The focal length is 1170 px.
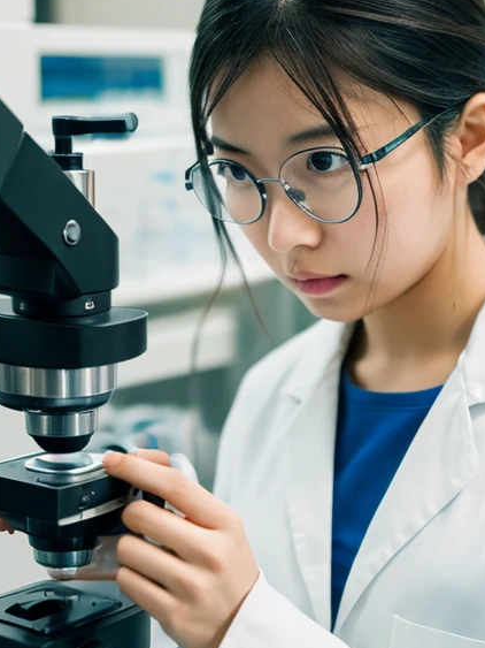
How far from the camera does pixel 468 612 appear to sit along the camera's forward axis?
1.01 metres

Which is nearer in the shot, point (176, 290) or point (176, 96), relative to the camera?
point (176, 290)

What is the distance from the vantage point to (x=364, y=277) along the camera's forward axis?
1.04m

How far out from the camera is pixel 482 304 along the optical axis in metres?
1.18

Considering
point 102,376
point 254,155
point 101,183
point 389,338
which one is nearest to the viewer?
point 102,376

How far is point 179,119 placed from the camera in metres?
2.04

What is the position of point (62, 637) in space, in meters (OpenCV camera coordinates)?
(-0.10, 0.18, 0.66)

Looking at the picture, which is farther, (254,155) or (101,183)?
(101,183)

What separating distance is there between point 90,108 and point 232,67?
1269mm

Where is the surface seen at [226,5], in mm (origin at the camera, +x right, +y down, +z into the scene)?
(-13, -275, 1043)

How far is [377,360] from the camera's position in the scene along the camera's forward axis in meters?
1.25

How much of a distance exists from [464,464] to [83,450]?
44cm

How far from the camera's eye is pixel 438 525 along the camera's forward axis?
41.4 inches

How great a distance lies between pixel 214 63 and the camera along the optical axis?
1.03 m

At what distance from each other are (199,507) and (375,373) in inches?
20.7

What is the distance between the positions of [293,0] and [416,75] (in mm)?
121

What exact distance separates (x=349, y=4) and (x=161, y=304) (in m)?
0.83

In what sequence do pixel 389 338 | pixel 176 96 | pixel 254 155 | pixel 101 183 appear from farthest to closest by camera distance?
pixel 176 96, pixel 101 183, pixel 389 338, pixel 254 155

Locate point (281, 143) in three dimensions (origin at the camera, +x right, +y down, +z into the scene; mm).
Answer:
(32, -148, 980)

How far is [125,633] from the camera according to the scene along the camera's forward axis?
71cm

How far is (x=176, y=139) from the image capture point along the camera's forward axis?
1.77 metres

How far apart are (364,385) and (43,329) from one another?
0.62 meters
